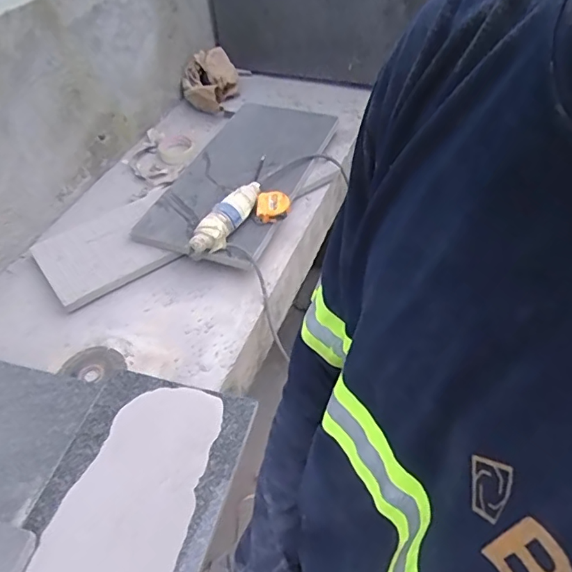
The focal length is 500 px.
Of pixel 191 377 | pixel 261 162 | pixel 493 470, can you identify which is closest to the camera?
pixel 493 470

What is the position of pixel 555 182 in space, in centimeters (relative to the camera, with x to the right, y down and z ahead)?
(9.2, -3.5, 16.9)

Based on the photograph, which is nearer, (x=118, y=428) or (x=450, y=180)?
(x=450, y=180)

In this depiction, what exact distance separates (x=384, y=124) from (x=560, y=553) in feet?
0.723

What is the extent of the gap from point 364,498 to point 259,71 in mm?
1281

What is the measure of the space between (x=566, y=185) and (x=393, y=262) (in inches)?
4.05

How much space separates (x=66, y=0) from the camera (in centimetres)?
92.7

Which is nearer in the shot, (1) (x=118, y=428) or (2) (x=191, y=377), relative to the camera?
(1) (x=118, y=428)

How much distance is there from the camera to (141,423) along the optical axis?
65.1 cm

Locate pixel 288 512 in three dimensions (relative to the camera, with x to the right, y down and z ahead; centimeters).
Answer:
(0.2, 19.4, 42.4)

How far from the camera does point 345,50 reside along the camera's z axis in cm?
127.1

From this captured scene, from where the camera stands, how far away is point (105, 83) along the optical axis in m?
1.033

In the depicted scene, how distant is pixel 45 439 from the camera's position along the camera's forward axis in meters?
0.637

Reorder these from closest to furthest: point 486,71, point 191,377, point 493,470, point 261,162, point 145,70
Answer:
point 493,470 → point 486,71 → point 191,377 → point 261,162 → point 145,70

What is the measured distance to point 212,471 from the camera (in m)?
0.603

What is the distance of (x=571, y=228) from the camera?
16.2 centimetres

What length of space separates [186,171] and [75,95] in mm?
254

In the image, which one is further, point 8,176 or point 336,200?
point 336,200

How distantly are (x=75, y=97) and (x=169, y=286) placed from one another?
43.5 centimetres

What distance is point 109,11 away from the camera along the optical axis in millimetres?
1015

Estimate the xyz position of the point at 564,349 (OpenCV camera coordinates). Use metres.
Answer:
(0.089, 0.020, 0.159)

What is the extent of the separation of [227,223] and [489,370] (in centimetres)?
68.5

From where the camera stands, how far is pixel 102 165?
107.2 cm
